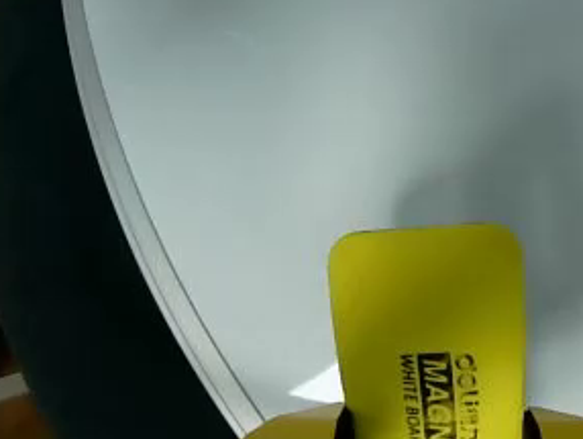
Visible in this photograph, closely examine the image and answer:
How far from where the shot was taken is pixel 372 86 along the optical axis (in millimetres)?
172

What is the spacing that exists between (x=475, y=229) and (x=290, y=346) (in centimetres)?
11.2

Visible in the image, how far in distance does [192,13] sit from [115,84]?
0.057 meters

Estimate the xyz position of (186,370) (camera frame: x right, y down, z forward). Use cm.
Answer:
(-5.4, 6.9, 19.3)

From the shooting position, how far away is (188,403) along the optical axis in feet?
0.631

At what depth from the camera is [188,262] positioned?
0.639 feet

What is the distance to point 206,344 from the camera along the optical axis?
189 millimetres

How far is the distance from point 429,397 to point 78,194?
210 mm

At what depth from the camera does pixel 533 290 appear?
14.5 centimetres

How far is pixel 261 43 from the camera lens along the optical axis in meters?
0.191

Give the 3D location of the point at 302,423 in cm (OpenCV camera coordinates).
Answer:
(0.0, 4.6, 9.2)

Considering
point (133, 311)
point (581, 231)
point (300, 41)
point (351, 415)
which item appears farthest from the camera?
point (133, 311)

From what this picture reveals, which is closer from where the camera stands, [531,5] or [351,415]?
[351,415]

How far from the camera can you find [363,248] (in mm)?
94

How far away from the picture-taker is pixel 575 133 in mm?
143

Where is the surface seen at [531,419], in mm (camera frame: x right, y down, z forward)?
(53, 48, 81)

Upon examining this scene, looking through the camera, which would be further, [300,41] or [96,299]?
[96,299]

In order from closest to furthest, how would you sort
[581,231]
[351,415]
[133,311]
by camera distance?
1. [351,415]
2. [581,231]
3. [133,311]

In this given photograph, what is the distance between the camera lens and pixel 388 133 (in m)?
0.168

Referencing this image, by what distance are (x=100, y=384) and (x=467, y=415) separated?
0.663 feet

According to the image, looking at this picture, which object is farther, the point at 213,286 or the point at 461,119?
the point at 213,286

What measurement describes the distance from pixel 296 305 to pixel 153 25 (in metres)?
0.167

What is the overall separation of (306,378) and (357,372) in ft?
0.279
